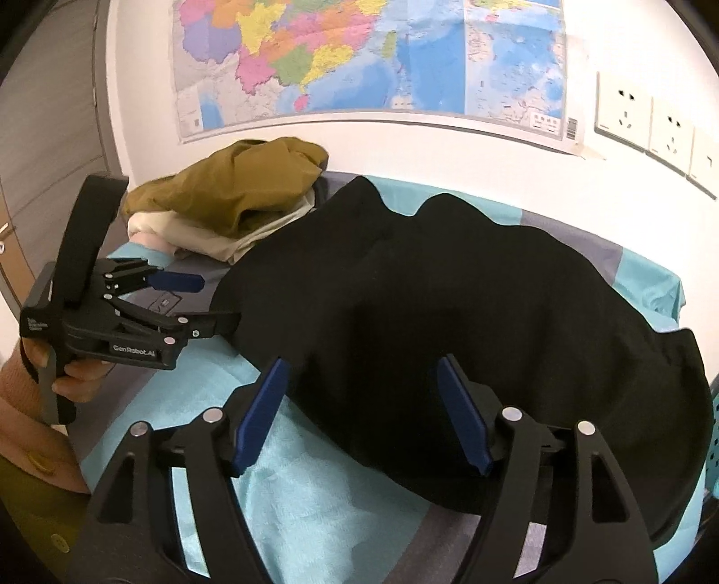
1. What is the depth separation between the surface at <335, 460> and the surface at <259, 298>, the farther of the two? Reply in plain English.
Compared with the surface at <335, 460>, the surface at <259, 298> is farther from the lens by 6 cm.
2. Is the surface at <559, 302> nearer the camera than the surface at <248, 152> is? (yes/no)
Yes.
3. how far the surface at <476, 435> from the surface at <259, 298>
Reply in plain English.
Between the surface at <476, 435> and the surface at <259, 298>, the distance is 19 cm.
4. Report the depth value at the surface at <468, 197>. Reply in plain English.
Measured from the camera, the surface at <468, 197> is 37 cm away.
